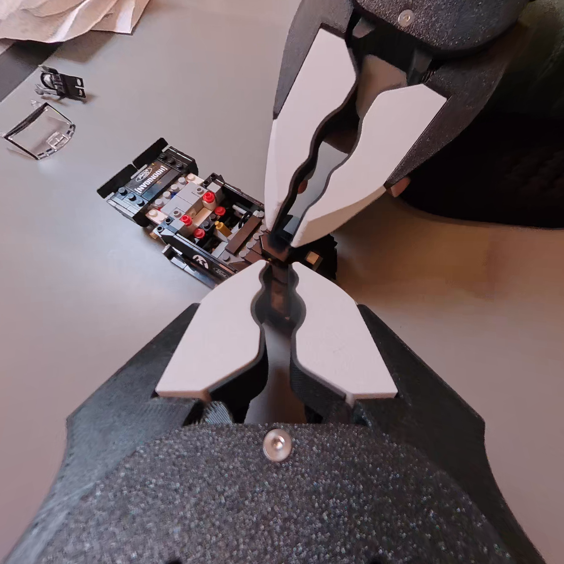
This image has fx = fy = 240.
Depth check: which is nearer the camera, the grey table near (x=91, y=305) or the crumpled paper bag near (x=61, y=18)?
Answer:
Comparing the grey table near (x=91, y=305) with the crumpled paper bag near (x=61, y=18), the nearer to the camera is the grey table.
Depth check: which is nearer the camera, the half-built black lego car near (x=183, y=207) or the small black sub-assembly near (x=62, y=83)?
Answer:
Comparing the half-built black lego car near (x=183, y=207) with the small black sub-assembly near (x=62, y=83), the nearer to the camera is the half-built black lego car.
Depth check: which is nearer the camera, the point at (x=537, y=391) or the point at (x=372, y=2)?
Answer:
Comparing the point at (x=537, y=391) with the point at (x=372, y=2), the nearer to the camera is the point at (x=372, y=2).
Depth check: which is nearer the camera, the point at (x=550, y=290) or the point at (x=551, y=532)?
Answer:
Comparing the point at (x=550, y=290) with the point at (x=551, y=532), the nearer to the camera is the point at (x=551, y=532).
